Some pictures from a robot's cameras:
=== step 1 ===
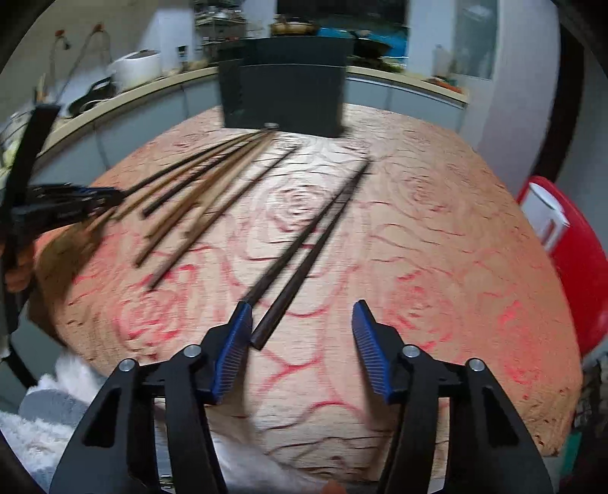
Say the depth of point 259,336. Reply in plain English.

Its depth is about 0.119 metres.

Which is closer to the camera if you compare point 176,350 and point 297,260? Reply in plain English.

It's point 176,350.

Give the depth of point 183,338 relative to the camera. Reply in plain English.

Somewhere near 0.115 metres.

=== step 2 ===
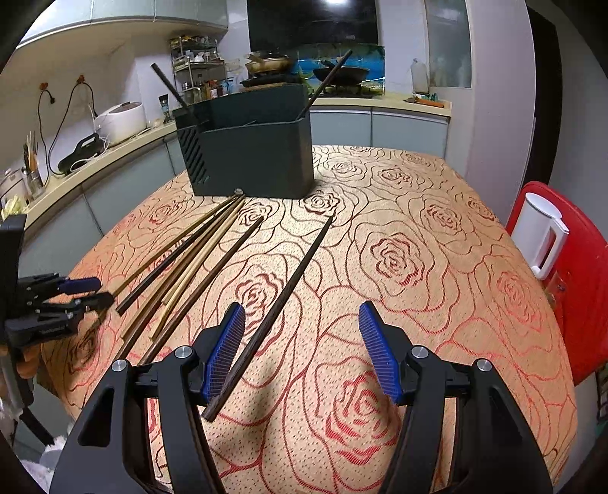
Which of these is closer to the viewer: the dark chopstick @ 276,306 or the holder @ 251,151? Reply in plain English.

The dark chopstick.

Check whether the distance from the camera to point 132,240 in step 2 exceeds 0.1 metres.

yes

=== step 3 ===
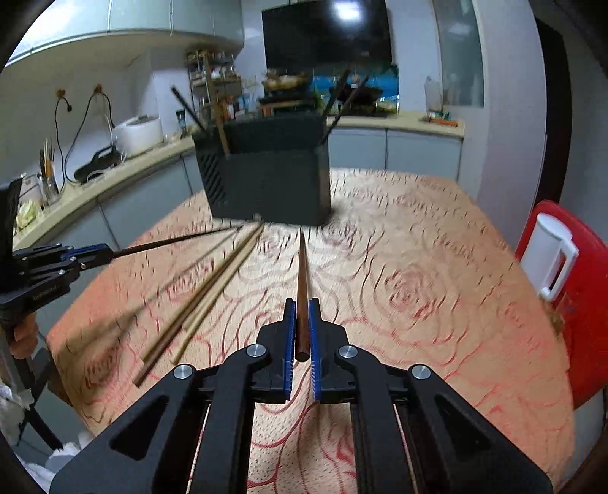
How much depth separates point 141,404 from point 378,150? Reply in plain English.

Around 0.973 metres deeper.

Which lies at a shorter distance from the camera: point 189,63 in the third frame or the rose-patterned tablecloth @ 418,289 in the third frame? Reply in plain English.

The rose-patterned tablecloth @ 418,289 in the third frame sits closer.

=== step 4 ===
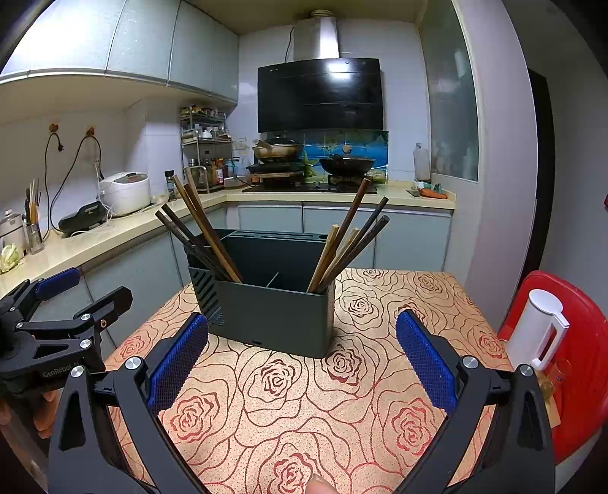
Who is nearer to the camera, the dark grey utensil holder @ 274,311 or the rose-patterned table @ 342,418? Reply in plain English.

The rose-patterned table, it seems.

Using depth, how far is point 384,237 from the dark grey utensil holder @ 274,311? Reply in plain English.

Close to 0.919 metres.

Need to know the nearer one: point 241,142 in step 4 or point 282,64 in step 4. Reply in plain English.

Point 282,64 in step 4, it seems.

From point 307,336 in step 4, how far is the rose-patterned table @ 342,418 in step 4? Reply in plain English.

Close to 0.122 metres.

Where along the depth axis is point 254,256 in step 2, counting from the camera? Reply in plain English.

Approximately 0.242 metres.

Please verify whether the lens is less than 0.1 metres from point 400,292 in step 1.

no

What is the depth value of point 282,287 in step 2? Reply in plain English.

Around 0.208 metres.

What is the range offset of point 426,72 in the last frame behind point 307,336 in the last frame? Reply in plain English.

0.784 metres farther.

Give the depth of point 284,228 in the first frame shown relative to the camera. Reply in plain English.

I'd estimate 0.180 metres.

